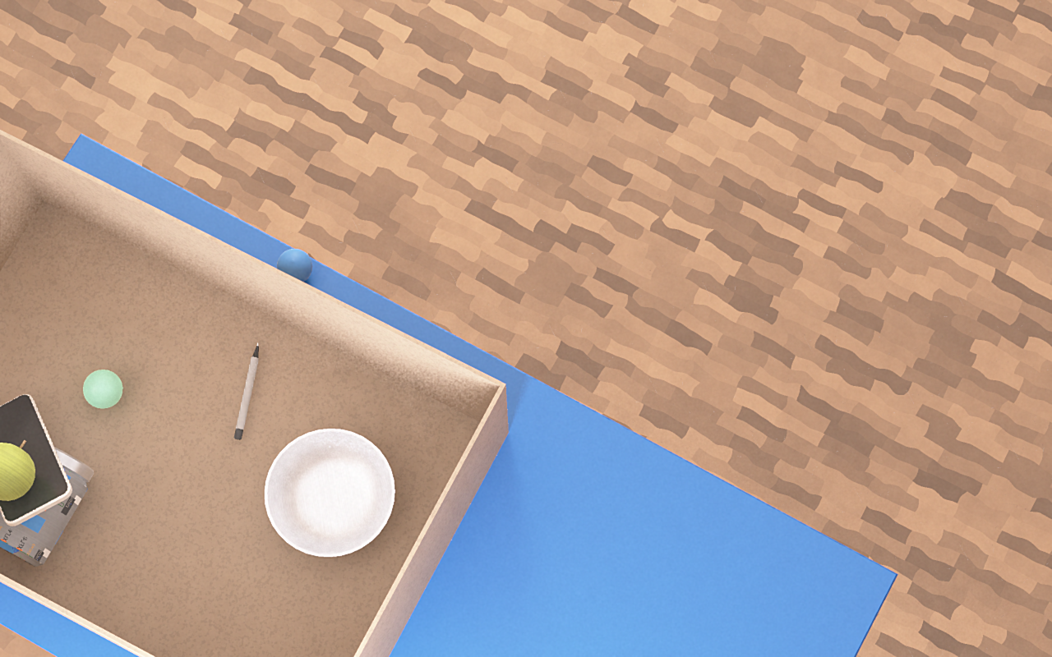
Q: Determine whether the bowl is wider than 0.3 m.
A: No
